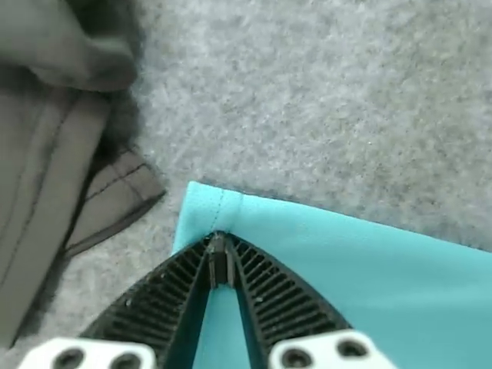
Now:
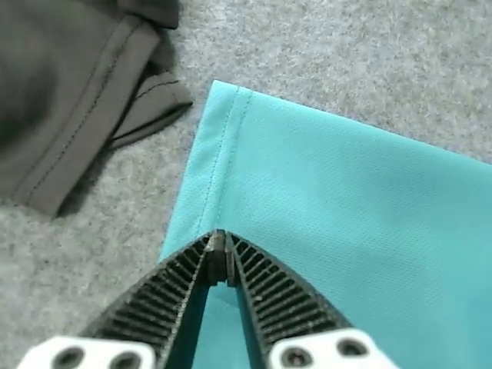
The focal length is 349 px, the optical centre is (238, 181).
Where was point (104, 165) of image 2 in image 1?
[60, 277]
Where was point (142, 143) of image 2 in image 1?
[104, 245]
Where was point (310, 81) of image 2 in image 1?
[328, 145]
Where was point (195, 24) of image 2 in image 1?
[164, 65]
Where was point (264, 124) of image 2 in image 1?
[260, 220]
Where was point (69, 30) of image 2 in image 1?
out of view
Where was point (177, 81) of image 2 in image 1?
[141, 165]
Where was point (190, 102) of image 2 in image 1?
[161, 193]
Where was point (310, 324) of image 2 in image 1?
on the gripper
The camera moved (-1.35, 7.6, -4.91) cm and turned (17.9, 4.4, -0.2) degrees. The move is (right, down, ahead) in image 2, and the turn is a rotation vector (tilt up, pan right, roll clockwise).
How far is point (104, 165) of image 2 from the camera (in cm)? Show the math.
Same point in image 1: (60, 277)
Lens distortion: small
With the camera's turn undone = (60, 277) rotated by (-17.9, -4.4, 0.2) degrees = (-8, 418)
Disparity in y = 418 - 165 = 253 px
Pixels from centre = 418 - 181 = 237 px
Depth = (focal length × move down - pixels from centre × move ahead) / disparity = (349 × 7.6 - 237 × (-4.91)) / 253 = (2652.4 - (-1163.67)) / 253 = 3816.07 / 253 = 15.1 cm
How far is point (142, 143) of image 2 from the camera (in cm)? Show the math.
Same point in image 1: (104, 245)
Lens distortion: small
With the camera's turn undone = (104, 245) rotated by (-17.9, -4.4, 0.2) degrees = (53, 373)
Disparity in y = 373 - 143 = 230 px
Pixels from centre = 373 - 181 = 192 px
Depth = (focal length × move down - pixels from centre × move ahead) / disparity = (349 × 7.6 - 192 × (-4.91)) / 230 = (2652.4 - (-942.72)) / 230 = 3595.12 / 230 = 15.6 cm
